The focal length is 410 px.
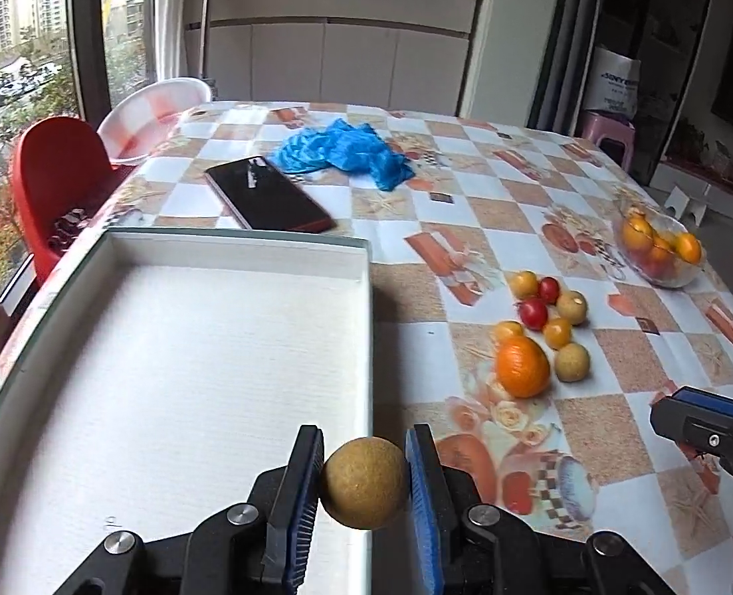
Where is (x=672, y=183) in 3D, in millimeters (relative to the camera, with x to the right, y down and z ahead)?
(1911, -762, 1979)

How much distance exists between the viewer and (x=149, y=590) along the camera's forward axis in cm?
5.7

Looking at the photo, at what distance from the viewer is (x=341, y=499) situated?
95 millimetres

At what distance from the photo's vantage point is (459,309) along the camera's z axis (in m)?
0.295

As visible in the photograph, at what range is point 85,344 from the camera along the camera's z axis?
229mm

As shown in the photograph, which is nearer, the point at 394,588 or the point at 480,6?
the point at 394,588

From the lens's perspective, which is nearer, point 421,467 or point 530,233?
point 421,467

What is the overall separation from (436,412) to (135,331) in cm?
20.2

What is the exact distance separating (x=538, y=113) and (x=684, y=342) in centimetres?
149.1

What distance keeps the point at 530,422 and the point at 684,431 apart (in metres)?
0.107

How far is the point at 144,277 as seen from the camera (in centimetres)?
28.4

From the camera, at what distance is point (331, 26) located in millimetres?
1334

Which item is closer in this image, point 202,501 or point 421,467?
point 421,467

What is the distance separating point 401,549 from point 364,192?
0.335m

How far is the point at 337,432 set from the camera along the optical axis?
0.211 meters

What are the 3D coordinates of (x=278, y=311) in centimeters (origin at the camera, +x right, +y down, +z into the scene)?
(-5.9, 0.9, 27.3)

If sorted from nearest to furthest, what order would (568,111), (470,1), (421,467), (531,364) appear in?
(421,467) → (531,364) → (470,1) → (568,111)

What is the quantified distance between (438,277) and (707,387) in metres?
0.266

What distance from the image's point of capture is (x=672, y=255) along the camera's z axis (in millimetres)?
319

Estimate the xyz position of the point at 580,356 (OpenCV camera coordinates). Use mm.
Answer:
(142, 37, 244)

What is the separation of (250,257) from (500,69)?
4.948 feet

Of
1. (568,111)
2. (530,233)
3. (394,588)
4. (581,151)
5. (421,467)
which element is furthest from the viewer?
(568,111)

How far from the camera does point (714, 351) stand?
0.977 feet
